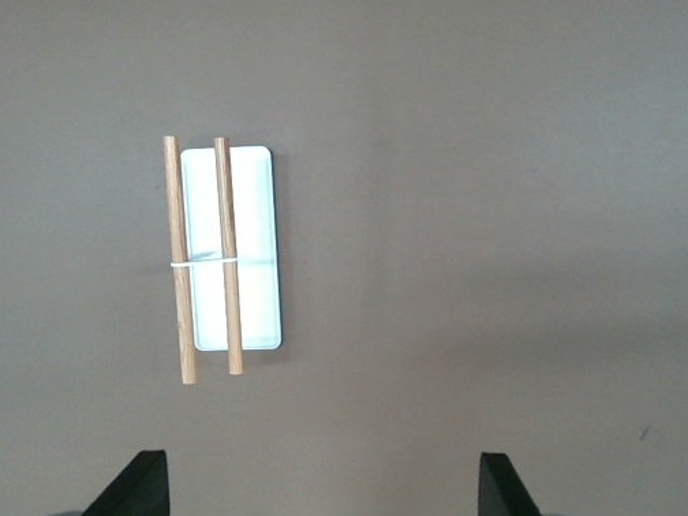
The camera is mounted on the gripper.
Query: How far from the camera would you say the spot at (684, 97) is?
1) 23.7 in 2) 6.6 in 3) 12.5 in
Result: 1) 23.7 in
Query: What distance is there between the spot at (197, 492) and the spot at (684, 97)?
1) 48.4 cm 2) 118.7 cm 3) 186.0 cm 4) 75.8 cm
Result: 4) 75.8 cm
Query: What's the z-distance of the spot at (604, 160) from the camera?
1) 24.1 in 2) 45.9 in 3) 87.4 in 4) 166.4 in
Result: 1) 24.1 in
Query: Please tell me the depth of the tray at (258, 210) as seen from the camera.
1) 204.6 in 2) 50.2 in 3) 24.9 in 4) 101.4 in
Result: 3) 24.9 in
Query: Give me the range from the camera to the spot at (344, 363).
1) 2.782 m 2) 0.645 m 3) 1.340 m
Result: 2) 0.645 m
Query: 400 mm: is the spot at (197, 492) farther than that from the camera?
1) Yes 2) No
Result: 1) Yes
